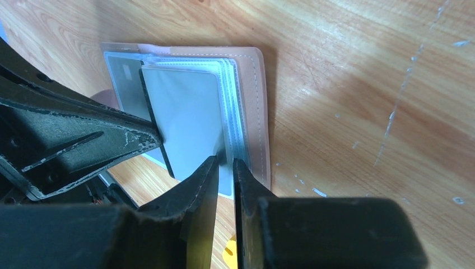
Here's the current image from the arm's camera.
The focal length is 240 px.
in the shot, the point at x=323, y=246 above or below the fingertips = below
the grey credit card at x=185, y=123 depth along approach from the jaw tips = 21 mm
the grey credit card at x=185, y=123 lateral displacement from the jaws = 26 mm left
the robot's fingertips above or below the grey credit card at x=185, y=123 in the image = below
